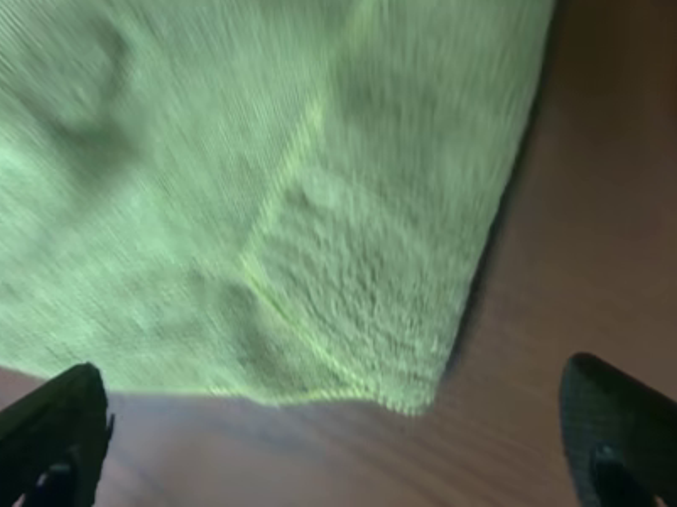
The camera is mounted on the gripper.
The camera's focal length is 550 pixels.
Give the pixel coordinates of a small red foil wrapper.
I can't answer that: there isn't a small red foil wrapper in the photo.
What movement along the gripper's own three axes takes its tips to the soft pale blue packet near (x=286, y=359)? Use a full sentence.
There isn't a soft pale blue packet in this view.
If I'm the end effector, what's the offset to the cloth near (x=191, y=136) from my fingertips? Use a full sentence.
The hand-frame displacement from the fingertips to the cloth near (x=191, y=136) is 38 millimeters to the left, 22 millimeters up and 80 millimeters forward.
